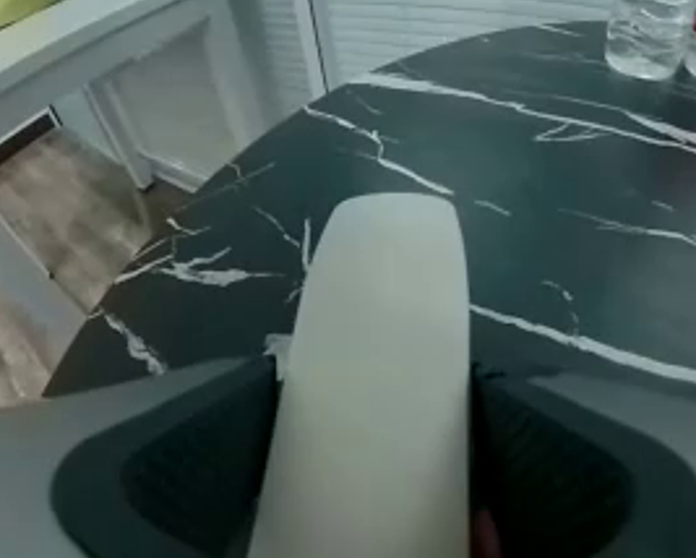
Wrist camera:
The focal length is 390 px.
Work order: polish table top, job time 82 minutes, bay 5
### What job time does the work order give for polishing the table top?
82 minutes

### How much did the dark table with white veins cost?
Can't tell from the photo

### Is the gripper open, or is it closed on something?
Closed on a pale, long object

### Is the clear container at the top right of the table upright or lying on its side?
The clear container is standing upright.

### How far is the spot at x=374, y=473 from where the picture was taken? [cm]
Roughly 9.0 centimeters.

